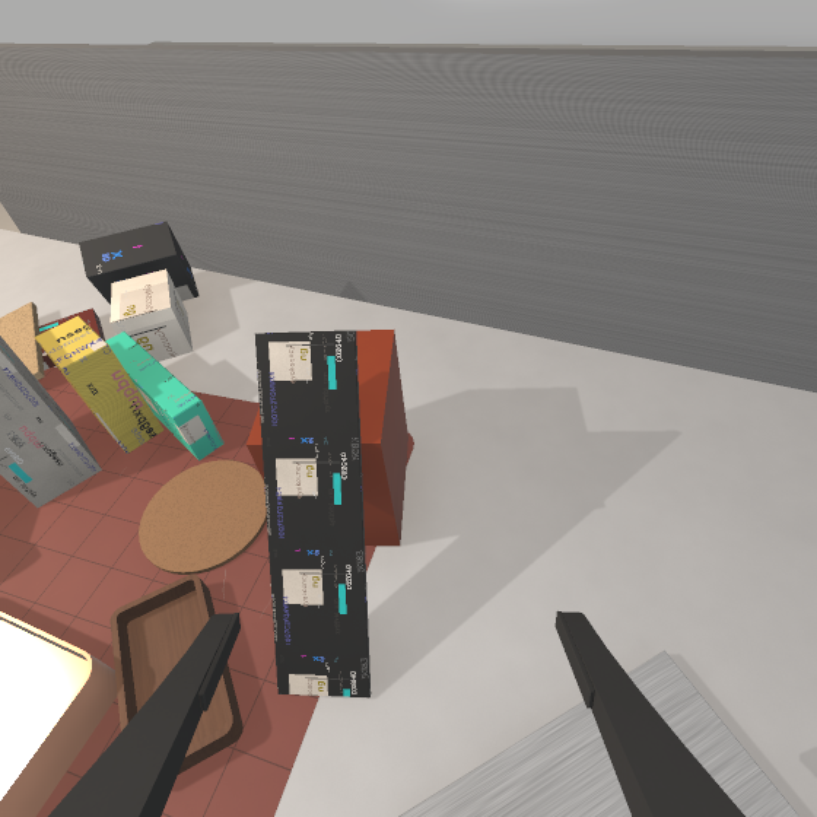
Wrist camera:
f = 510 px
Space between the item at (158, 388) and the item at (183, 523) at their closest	0.7 cm
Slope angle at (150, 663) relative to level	0 degrees
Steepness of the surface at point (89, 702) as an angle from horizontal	90 degrees
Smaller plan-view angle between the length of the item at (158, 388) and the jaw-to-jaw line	45 degrees
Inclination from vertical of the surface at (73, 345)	90 degrees
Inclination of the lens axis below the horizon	46 degrees
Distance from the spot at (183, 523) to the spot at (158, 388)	10.5 cm
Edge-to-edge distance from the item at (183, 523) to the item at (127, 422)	5.6 cm
